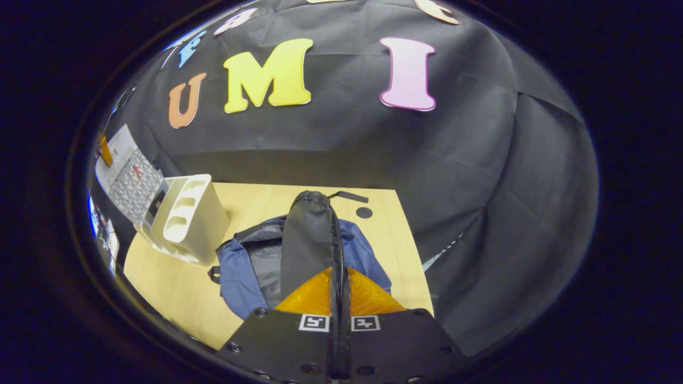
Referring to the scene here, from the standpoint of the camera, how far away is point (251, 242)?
41.8cm

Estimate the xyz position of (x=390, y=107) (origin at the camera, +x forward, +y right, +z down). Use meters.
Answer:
(0.425, 0.151, -0.338)

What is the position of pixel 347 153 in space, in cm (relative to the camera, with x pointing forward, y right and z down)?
(56.9, 3.0, -21.2)

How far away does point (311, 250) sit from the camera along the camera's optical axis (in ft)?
0.555

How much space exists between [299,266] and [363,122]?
1.621ft

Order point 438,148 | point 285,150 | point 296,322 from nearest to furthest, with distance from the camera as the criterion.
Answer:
point 296,322
point 438,148
point 285,150

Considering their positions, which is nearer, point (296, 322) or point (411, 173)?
point (296, 322)

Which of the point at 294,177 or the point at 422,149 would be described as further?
the point at 294,177

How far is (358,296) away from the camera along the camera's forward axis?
97 mm

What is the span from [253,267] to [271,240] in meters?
0.095

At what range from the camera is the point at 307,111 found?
1.563 feet

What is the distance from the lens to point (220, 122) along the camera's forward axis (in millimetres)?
519

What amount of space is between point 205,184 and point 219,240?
0.203 meters

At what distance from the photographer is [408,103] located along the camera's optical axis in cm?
39.7

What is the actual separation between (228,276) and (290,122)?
551 mm

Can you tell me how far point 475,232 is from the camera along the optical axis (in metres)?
0.600

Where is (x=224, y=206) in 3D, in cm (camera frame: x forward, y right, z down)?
(60.7, -46.5, -0.9)

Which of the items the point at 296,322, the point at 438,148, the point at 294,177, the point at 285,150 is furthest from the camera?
the point at 294,177

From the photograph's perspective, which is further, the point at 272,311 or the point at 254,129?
the point at 254,129

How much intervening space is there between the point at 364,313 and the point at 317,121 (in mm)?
569

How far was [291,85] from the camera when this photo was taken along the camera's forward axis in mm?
414

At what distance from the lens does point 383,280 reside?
0.352 m

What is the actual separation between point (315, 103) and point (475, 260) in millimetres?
928
